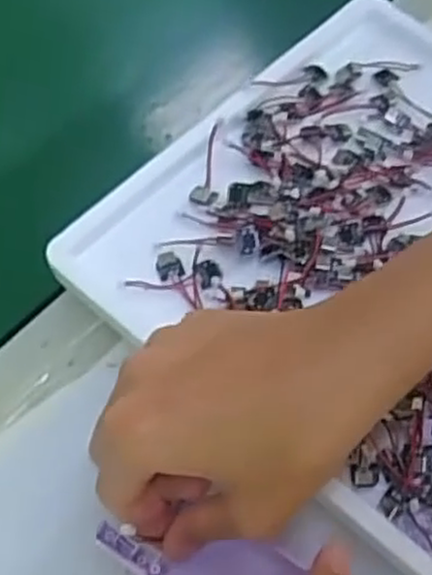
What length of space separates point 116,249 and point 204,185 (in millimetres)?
62

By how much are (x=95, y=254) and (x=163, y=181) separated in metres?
0.055

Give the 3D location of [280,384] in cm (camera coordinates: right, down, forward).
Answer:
(2.1, 3.2, 23.4)

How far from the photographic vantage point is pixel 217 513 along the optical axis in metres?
0.260

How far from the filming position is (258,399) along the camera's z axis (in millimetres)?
234

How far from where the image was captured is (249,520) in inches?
9.63

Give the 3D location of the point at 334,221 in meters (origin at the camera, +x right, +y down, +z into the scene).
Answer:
(0.061, -0.032, 0.373)

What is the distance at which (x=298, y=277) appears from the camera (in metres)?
0.354

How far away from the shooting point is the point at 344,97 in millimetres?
416

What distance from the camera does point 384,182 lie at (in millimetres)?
386

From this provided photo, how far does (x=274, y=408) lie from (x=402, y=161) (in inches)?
8.11

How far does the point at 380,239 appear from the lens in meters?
0.367

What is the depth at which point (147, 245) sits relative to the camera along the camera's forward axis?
14.68 inches

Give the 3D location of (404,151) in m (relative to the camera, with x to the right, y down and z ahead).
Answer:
(0.101, -0.071, 0.394)

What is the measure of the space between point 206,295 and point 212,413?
127mm

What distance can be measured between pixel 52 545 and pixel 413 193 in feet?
0.805

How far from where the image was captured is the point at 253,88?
418 millimetres
